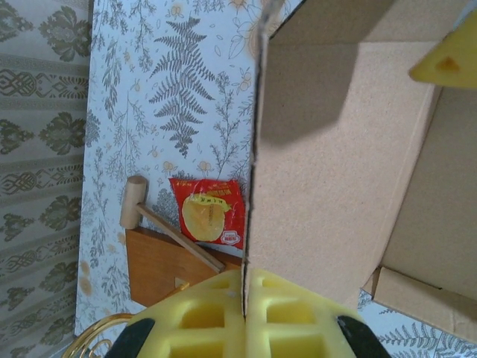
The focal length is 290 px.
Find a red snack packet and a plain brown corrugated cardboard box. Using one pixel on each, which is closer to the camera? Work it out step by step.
Red snack packet: pixel (211, 204), depth ~ 34.3 cm
Plain brown corrugated cardboard box: pixel (350, 201), depth ~ 15.3 cm
Comparison: 15.3 < 34.3
Answer: plain brown corrugated cardboard box
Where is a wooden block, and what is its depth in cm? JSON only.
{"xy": [159, 264], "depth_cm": 39.7}
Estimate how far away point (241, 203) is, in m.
0.321
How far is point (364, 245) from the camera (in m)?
0.204
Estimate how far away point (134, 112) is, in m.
0.391
